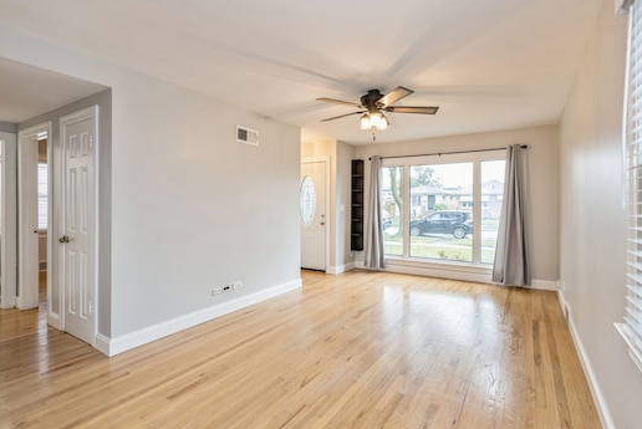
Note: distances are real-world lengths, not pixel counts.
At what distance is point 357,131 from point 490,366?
3786 millimetres

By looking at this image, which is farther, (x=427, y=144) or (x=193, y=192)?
(x=427, y=144)

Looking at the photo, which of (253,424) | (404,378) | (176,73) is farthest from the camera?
(176,73)

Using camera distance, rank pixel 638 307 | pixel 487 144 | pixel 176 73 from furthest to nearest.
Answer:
pixel 487 144 → pixel 176 73 → pixel 638 307

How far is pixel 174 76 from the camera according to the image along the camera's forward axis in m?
3.15

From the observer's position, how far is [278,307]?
411cm

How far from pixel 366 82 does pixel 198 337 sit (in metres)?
3.02

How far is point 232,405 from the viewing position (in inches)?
85.4

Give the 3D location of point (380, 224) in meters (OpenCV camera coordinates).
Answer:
(1.18, 0.19, 6.14)

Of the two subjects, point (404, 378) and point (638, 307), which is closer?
point (638, 307)

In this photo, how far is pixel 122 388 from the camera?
2.43 meters

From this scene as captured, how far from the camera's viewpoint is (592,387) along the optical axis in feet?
6.58

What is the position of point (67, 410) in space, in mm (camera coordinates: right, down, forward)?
(-1609, 1258, 2199)

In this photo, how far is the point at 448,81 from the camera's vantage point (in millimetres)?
3027

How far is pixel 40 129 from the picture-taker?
3819mm

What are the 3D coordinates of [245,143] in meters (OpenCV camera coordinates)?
(-0.94, -0.91, 4.13)

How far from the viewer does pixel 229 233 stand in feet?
13.0

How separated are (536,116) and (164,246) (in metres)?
4.90

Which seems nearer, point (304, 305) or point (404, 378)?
point (404, 378)

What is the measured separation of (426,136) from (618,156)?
4.16 meters

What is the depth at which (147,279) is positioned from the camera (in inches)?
126

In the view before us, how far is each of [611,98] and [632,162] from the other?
54 centimetres

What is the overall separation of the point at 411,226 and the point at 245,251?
326 centimetres
